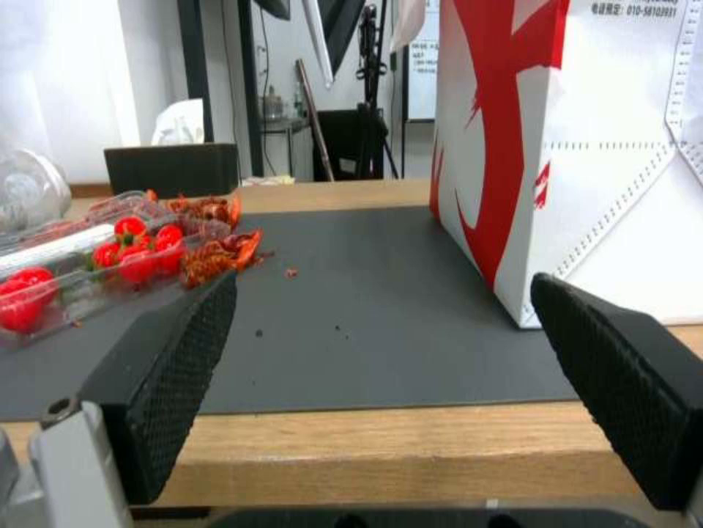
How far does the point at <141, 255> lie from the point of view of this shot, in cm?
about 32.8 centimetres
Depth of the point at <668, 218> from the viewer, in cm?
about 24.0 centimetres
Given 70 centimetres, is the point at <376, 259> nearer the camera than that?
yes
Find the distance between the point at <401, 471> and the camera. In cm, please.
about 18.3 centimetres
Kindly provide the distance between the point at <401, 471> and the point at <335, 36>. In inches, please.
about 51.7 inches
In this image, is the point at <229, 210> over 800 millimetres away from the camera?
no
